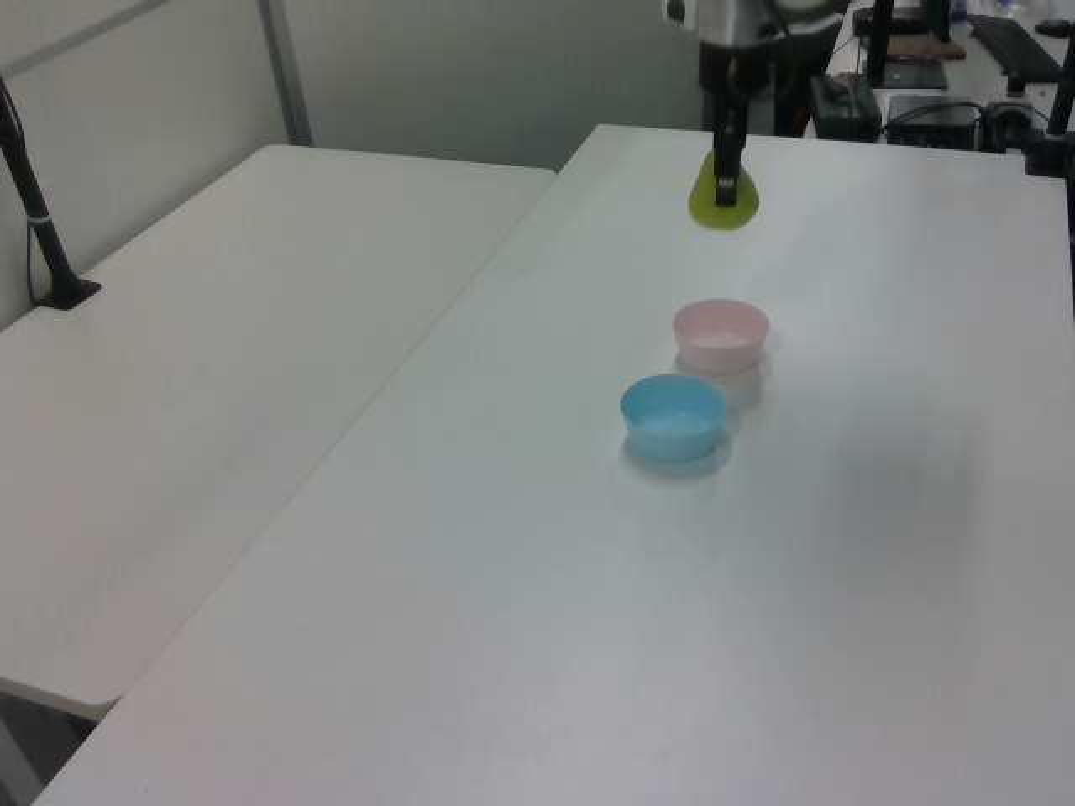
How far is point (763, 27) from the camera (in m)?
1.005
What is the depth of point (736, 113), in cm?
105.9
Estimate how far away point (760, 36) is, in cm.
100.9
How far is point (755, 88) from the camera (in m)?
1.049
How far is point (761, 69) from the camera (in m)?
1.042
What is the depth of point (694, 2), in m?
1.025
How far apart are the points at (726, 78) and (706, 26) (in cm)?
5.6
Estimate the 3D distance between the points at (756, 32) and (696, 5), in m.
0.070
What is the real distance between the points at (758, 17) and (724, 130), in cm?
11.1
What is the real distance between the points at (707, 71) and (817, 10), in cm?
18.0
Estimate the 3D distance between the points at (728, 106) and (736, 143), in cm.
4.1
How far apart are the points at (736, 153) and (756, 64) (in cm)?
8.9
